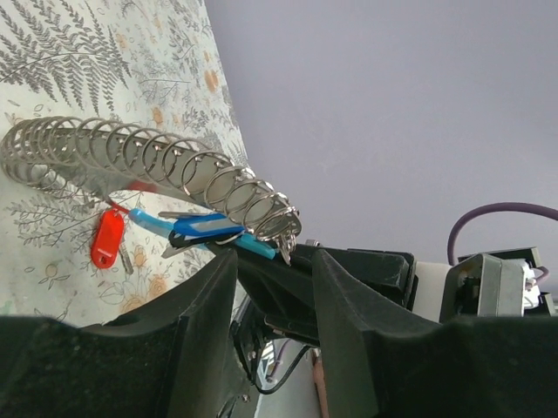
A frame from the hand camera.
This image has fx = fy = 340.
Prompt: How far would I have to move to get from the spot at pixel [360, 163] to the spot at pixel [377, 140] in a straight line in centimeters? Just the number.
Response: 6.1

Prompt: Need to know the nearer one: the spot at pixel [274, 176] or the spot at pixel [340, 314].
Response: spot at pixel [340, 314]

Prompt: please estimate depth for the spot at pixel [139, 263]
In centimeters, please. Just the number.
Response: 29.8

